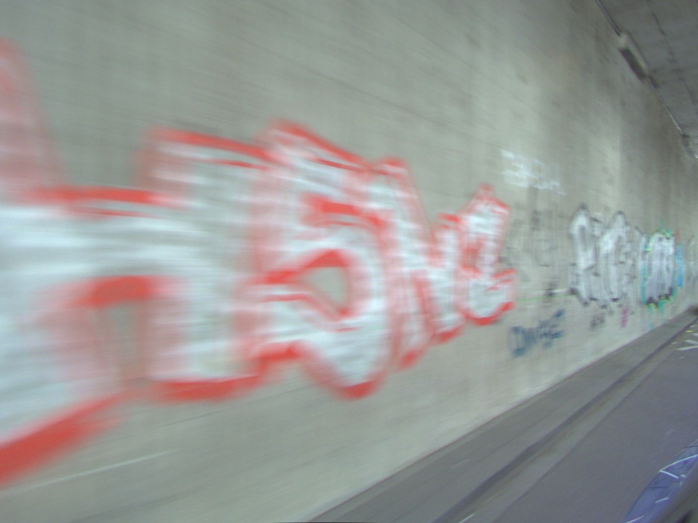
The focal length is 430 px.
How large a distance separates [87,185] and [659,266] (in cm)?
1124

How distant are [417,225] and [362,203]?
58cm

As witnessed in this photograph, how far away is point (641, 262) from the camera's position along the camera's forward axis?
8361 millimetres

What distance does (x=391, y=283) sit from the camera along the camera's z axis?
2.85 meters

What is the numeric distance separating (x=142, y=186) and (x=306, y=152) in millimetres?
890

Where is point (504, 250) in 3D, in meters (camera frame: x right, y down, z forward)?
(1.43, -0.10, 4.08)

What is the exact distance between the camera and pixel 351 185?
8.35 ft

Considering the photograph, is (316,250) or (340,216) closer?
(316,250)

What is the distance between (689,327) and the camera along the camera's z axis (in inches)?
398

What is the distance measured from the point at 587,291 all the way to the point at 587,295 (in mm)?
56

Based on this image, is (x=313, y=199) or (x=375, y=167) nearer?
(x=313, y=199)

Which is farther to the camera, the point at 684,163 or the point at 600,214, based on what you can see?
the point at 684,163

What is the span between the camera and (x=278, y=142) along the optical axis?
83.7 inches

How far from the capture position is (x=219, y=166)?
6.18 ft

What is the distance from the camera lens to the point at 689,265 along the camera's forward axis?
13.4m

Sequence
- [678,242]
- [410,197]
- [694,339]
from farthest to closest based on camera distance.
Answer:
1. [678,242]
2. [694,339]
3. [410,197]

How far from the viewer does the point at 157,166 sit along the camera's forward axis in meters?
1.66

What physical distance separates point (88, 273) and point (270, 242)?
32.8 inches

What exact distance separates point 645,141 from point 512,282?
252 inches

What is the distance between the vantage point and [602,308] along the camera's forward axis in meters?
6.42

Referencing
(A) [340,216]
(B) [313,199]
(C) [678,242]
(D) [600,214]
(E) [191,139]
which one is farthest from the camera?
(C) [678,242]

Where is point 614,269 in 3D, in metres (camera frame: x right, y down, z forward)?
(4.13, 0.12, 7.00)

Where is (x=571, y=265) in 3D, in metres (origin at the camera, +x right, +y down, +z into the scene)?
(2.70, 0.04, 5.44)
